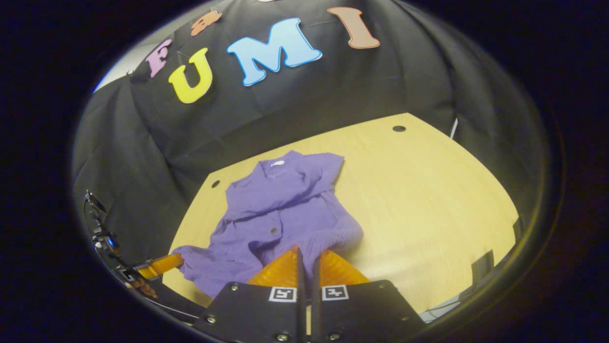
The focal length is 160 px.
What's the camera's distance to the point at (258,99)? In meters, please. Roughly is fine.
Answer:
Its depth is about 0.57 meters.
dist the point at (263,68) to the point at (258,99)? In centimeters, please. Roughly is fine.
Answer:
Estimated: 16 centimeters.
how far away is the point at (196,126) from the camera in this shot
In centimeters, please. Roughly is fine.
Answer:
Roughly 65 centimeters from the viewpoint.
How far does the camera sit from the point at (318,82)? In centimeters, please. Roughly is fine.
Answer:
Around 52 centimeters.
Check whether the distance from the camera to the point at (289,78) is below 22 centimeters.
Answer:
no
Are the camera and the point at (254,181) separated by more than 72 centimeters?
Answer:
no
